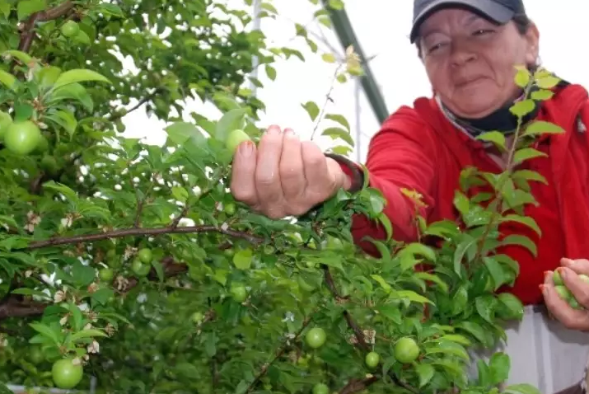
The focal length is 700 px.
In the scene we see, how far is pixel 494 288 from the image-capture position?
1562 millimetres

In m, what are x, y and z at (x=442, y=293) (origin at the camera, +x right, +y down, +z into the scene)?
(0.33, 0.22, 1.59)

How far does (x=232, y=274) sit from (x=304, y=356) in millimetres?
1173

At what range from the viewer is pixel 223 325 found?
209cm

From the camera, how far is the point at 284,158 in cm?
98

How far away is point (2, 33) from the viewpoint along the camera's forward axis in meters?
1.52

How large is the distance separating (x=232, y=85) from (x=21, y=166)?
775 mm

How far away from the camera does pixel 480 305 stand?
1496 millimetres

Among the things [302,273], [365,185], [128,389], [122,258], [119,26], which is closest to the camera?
[365,185]

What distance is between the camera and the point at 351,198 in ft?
3.73

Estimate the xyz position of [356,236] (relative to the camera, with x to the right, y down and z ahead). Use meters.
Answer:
(0.13, 0.08, 1.49)

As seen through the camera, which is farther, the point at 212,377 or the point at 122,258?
the point at 212,377

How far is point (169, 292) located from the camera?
9.07 ft

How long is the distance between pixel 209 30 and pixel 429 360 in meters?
1.77

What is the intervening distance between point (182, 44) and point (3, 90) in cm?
152

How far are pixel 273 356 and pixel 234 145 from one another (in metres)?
1.12

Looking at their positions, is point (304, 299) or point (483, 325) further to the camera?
point (304, 299)

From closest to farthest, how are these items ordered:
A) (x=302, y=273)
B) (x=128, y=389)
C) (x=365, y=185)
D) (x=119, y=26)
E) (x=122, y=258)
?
(x=365, y=185) → (x=302, y=273) → (x=122, y=258) → (x=119, y=26) → (x=128, y=389)

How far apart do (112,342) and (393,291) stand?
167cm

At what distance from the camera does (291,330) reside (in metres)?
2.01

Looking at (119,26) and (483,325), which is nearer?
(483,325)

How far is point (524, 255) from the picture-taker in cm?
179

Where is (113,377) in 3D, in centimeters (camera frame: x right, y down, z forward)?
(-71, 71, 282)
